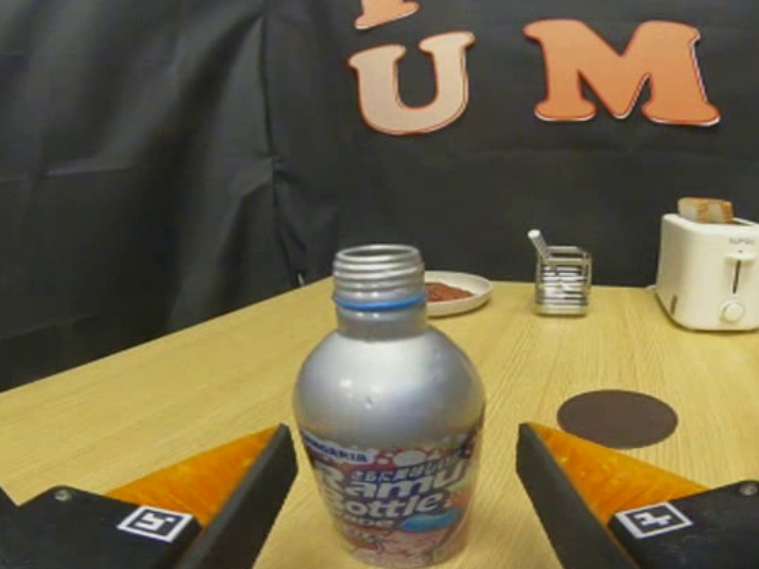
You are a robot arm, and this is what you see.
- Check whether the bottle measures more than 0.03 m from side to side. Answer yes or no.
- yes
